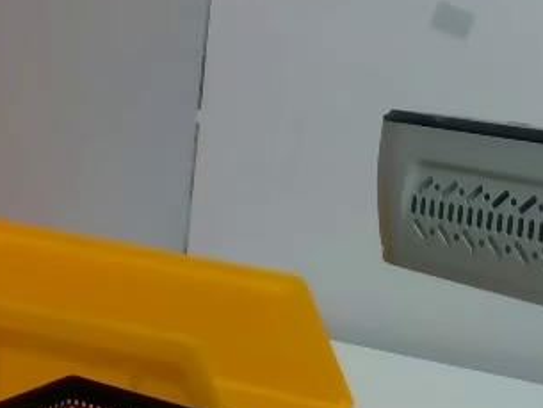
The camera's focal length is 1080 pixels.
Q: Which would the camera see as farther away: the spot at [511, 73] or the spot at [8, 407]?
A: the spot at [511, 73]
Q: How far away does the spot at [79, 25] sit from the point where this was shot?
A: 28.7 inches
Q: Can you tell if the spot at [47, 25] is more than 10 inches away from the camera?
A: yes
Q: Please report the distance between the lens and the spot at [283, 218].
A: 35.8 inches
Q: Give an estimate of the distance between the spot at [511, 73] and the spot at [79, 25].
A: 12.8 inches
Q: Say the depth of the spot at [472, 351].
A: 34.2 inches
